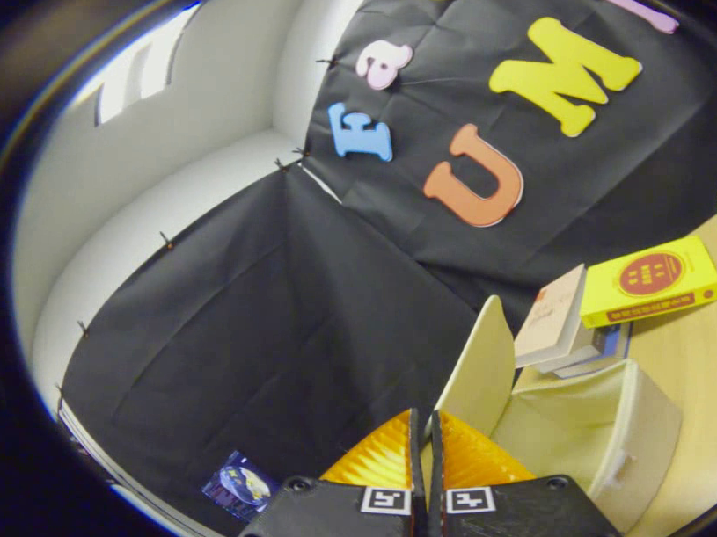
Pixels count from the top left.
In this image, is the surface at (318, 95) over 200 cm away from the camera?
No.
Estimate depth: the surface at (224, 151).
161.7 cm.
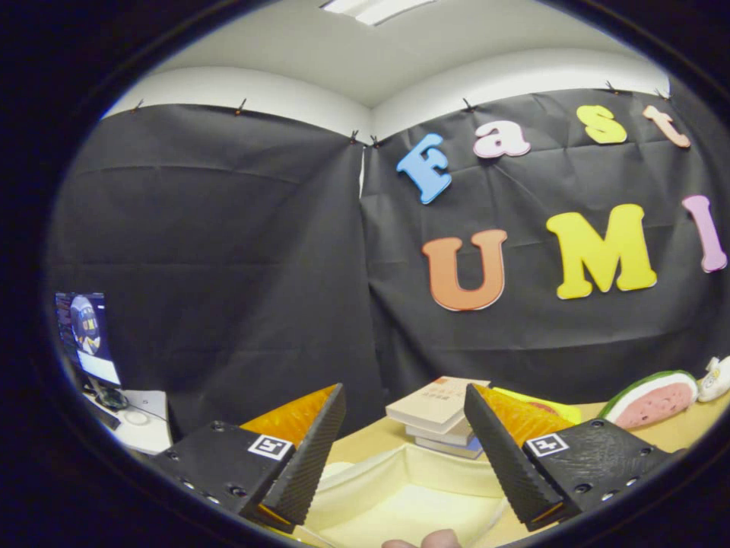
In this image, is the surface at (261, 211) over 190 cm away from the camera?
No.
Estimate depth: the surface at (530, 192).
66.0 cm.
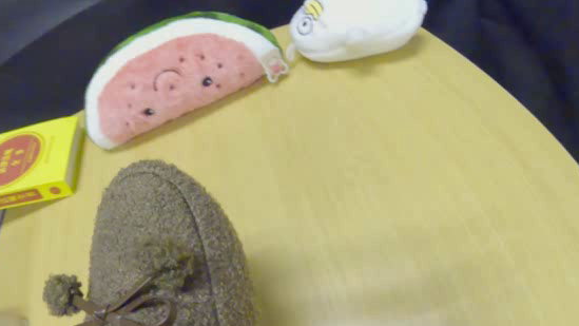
In this image, is the watermelon plush @ (175, 76) over 20 cm away from the camera?
Yes.
Estimate depth: the wooden table @ (413, 235).
29.3 cm.
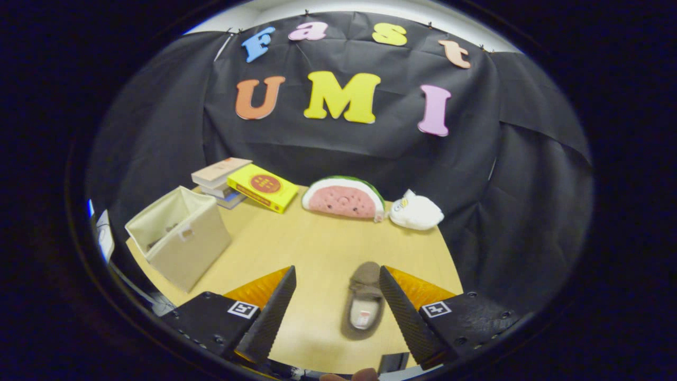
In this image, is the wooden table @ (312, 248) over 32 cm away from the camera?
Yes.
Estimate depth: the surface at (421, 160).
78.8 cm.
